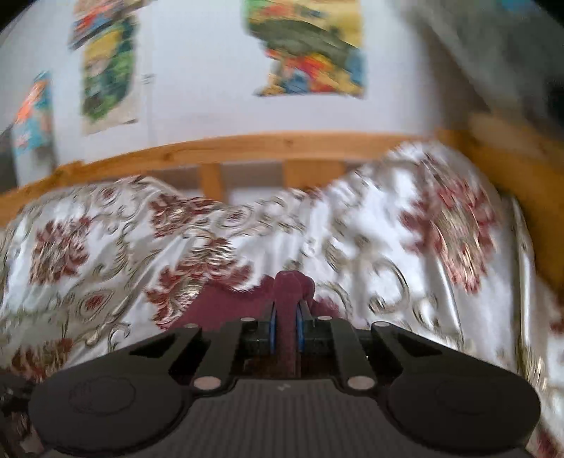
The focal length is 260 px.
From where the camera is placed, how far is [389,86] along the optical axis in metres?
0.455

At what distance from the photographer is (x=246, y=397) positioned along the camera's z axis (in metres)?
0.049

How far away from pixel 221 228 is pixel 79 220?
0.344m

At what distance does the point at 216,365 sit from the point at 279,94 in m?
0.570

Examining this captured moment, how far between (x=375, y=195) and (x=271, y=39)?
423mm

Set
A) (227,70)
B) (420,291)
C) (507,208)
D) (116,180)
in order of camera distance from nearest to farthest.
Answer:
1. (420,291)
2. (507,208)
3. (227,70)
4. (116,180)

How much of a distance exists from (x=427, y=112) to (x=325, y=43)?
0.267 meters

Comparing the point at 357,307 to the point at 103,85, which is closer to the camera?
the point at 357,307

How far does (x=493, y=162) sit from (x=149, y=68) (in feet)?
2.607

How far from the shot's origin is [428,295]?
22.6cm

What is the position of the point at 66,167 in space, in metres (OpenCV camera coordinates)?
(-0.676, -0.240, 0.573)

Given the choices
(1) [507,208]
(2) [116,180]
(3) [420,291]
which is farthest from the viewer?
(2) [116,180]

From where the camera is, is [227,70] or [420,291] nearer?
[420,291]

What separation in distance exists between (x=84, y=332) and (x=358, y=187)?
0.467m

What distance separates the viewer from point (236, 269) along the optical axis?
0.337 metres

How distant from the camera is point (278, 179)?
54.4cm

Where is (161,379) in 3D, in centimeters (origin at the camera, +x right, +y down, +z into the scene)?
(-3.0, 3.3, 5.2)

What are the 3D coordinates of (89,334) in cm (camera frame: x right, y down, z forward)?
(-26.8, 12.3, 27.0)

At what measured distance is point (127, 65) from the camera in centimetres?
49.9

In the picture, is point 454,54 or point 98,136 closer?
point 454,54

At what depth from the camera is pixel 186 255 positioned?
1.257 feet

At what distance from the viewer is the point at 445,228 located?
0.833ft

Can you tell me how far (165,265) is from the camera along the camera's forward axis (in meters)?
0.376
